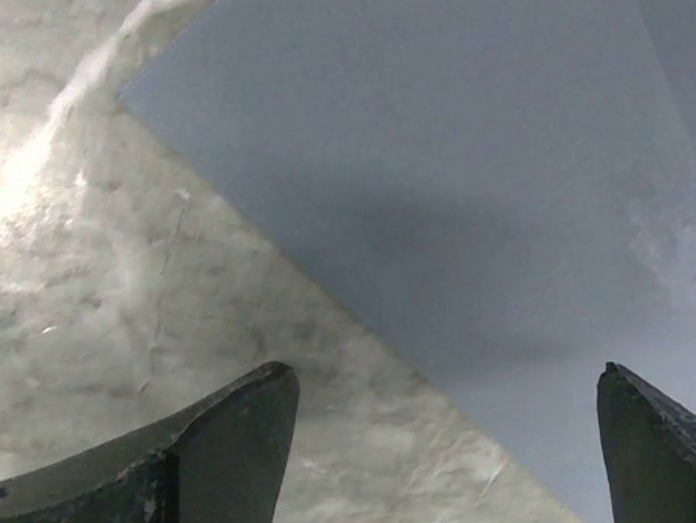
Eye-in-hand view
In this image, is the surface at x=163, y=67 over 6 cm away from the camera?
Yep.

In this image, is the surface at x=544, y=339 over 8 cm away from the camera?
Yep.

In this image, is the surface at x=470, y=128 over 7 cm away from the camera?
Yep.

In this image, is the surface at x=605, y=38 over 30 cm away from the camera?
Nope.

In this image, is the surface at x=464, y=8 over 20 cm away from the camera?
Nope.

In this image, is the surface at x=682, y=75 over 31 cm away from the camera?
Nope.

